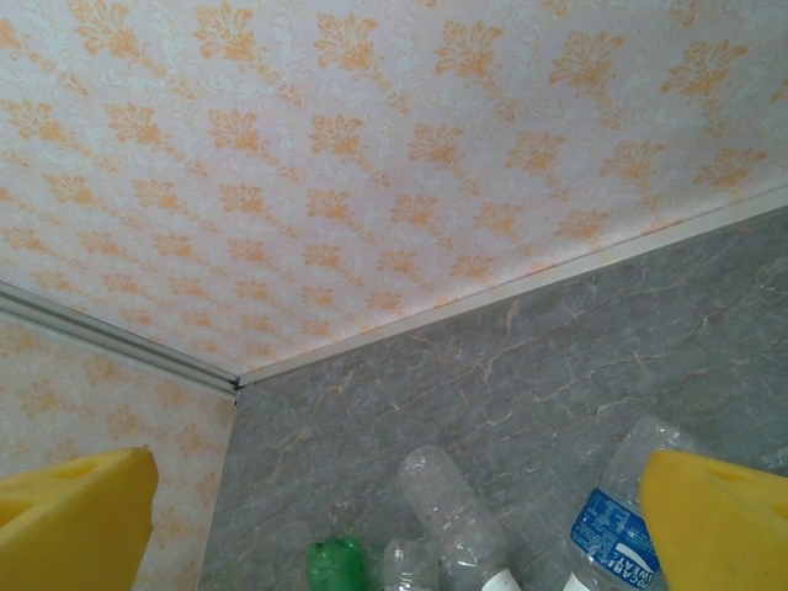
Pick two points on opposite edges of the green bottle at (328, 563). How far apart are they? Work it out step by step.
True span ~ 6.3 cm
Opposite edges: (307, 563), (363, 563)
Span in pixels = 363 - 307 = 56 px
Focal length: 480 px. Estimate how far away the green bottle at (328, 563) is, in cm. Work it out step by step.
Depth = focal length * true span / span in pixels = 480 * 6.3 / 56 = 54.0 cm
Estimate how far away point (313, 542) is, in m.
0.616
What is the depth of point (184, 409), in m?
0.864
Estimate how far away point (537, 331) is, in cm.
55.2
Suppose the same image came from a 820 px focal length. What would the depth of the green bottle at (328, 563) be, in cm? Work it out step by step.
Depth = focal length * true span / span in pixels = 820 * 6.3 / 56 = 92.2 cm
